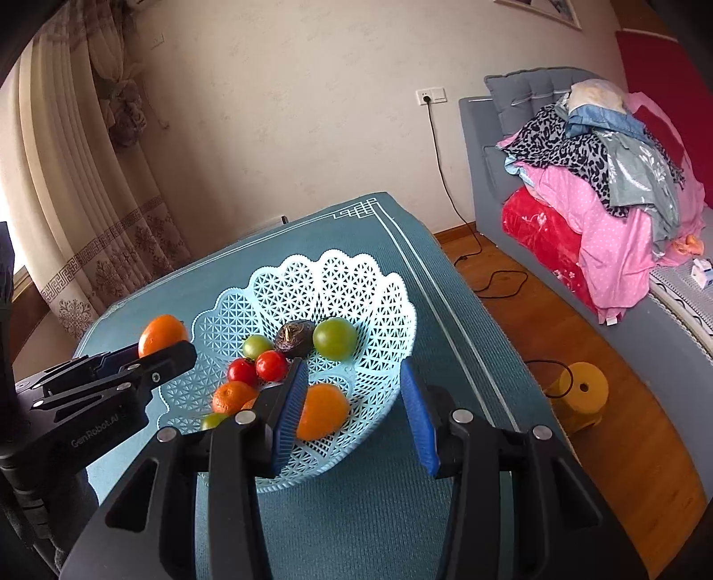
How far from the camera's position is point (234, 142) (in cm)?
112.6

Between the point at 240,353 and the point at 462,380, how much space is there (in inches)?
7.96

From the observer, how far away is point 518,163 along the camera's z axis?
105.5cm

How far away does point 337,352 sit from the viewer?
0.672ft

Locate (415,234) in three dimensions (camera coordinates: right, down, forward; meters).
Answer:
(0.080, -0.078, 0.342)

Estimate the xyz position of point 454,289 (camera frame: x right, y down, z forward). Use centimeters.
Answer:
(9.9, -0.5, 25.8)

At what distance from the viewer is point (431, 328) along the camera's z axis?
0.23 meters

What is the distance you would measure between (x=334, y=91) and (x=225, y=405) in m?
1.42

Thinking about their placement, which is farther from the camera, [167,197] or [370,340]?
[167,197]

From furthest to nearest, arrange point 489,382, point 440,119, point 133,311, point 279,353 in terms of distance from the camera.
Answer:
point 440,119, point 133,311, point 279,353, point 489,382

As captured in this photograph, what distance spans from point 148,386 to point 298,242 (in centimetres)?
35.9

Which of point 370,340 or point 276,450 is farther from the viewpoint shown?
point 370,340

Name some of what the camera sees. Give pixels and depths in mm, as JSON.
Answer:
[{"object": "small orange", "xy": [322, 410], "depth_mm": 157}]

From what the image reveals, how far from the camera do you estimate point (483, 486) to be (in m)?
0.05

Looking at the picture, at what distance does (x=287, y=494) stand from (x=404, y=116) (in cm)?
154.6

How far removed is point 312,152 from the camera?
1.25m

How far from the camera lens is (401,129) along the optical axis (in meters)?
1.25

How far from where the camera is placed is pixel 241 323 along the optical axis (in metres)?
0.26
